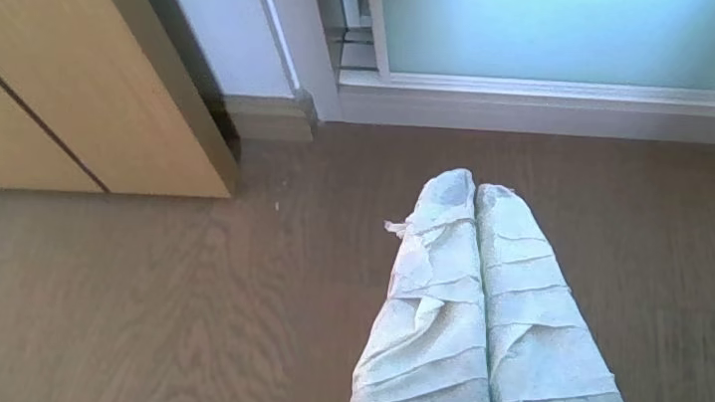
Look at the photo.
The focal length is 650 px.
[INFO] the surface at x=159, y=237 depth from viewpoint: 0.781 meters
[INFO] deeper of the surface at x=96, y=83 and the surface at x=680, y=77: the surface at x=680, y=77
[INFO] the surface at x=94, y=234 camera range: 0.791 meters
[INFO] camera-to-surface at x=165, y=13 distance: 0.657 meters
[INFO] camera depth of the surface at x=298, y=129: 0.803 meters
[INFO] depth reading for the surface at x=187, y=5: 0.642 meters
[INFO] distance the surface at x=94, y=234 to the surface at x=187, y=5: 0.311 meters
